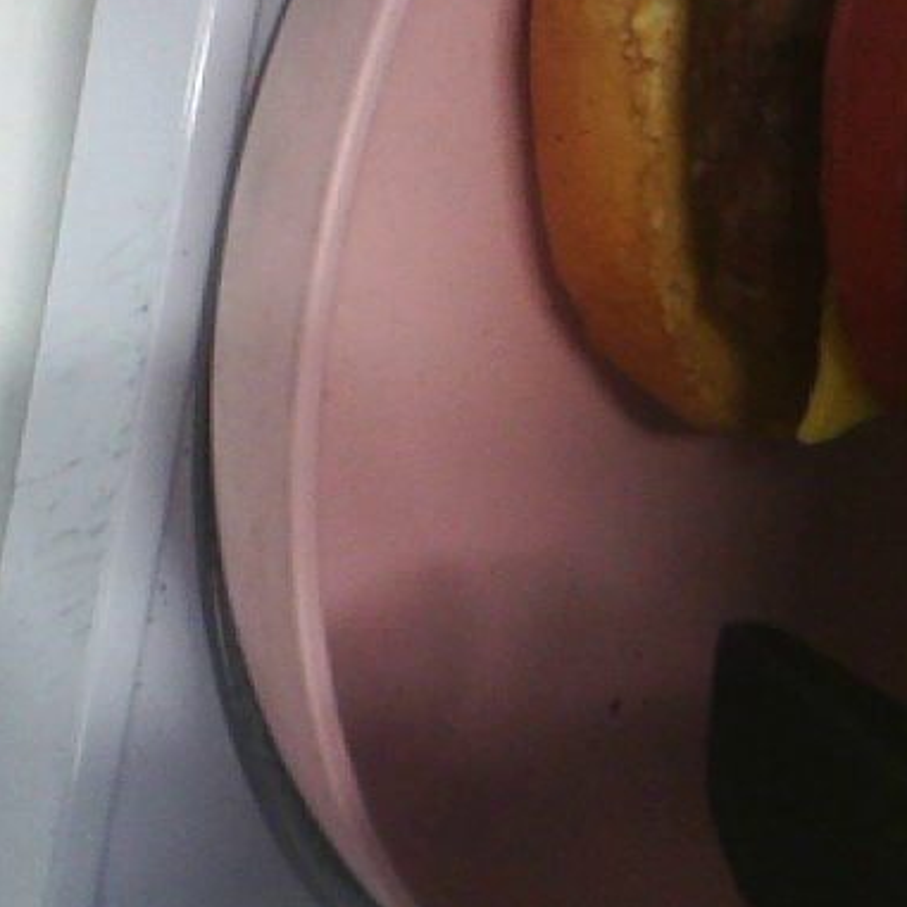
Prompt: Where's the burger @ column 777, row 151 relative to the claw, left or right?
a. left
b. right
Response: b

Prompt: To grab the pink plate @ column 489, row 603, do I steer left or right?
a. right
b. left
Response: a

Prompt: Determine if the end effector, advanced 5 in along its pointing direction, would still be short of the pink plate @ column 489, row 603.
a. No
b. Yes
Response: a

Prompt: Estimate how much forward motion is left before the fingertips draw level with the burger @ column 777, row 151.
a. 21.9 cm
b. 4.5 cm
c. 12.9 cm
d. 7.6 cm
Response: b

